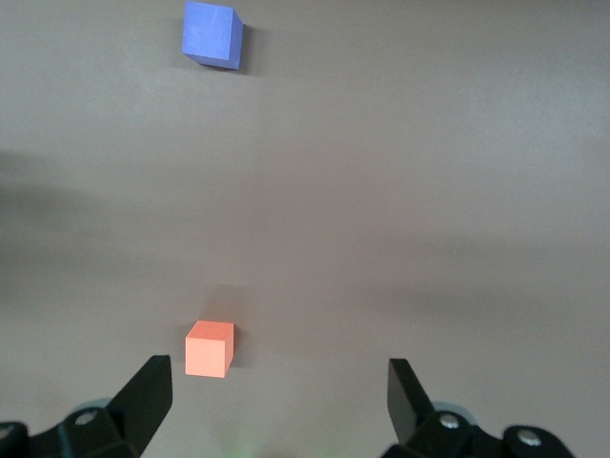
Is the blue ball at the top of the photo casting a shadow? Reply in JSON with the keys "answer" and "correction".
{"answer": "yes", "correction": "The blue object is a block, not a ball."}
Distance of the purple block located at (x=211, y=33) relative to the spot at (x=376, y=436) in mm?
676 mm.
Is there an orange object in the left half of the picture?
Yes, there is an orange object left of the middle.
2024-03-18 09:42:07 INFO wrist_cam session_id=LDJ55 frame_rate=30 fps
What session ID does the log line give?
The session ID is LDJ55.
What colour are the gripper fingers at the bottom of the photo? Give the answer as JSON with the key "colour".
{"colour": "black"}
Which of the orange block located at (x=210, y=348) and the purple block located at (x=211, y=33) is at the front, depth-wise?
The purple block.
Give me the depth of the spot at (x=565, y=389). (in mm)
613 mm.
